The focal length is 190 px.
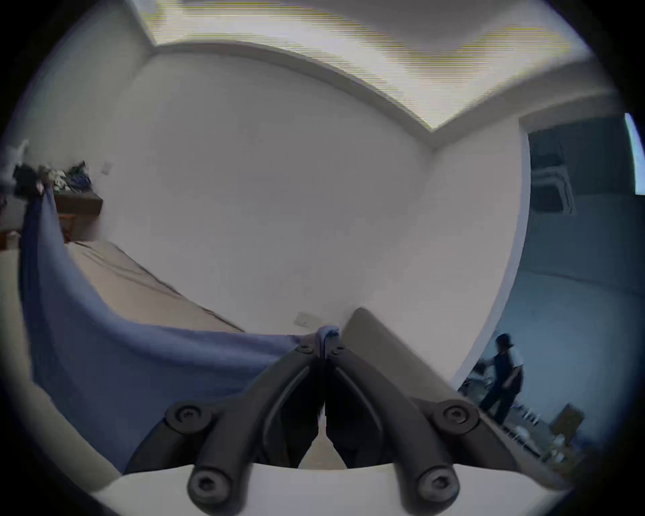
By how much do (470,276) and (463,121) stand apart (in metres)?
1.057

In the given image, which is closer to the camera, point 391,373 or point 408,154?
point 391,373

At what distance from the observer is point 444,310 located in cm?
65.7

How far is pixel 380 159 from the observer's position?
120.5 cm

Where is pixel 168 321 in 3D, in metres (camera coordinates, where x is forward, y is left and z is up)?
(0.763, 0.815, -0.335)

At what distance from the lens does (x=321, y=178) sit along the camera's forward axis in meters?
1.151

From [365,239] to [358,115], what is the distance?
0.936 metres

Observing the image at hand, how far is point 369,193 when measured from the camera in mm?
1214

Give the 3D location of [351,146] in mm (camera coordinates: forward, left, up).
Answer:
(1159, -199, 767)

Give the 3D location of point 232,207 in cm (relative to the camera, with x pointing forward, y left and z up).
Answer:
(107.3, 55.4, 31.3)

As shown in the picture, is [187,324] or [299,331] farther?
[299,331]

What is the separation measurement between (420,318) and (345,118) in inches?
53.15

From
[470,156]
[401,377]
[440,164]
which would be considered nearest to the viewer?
[401,377]

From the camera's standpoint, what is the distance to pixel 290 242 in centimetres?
116.0

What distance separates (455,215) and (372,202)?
557 millimetres

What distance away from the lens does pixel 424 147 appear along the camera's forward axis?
4.130 feet

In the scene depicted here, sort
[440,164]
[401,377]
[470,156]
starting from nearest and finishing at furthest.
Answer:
1. [401,377]
2. [470,156]
3. [440,164]

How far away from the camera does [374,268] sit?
4.179ft

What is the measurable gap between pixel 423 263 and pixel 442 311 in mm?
320

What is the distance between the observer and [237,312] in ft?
3.758

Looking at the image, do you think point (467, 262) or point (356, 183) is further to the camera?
point (356, 183)

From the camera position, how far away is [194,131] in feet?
3.122

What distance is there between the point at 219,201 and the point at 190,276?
529 millimetres
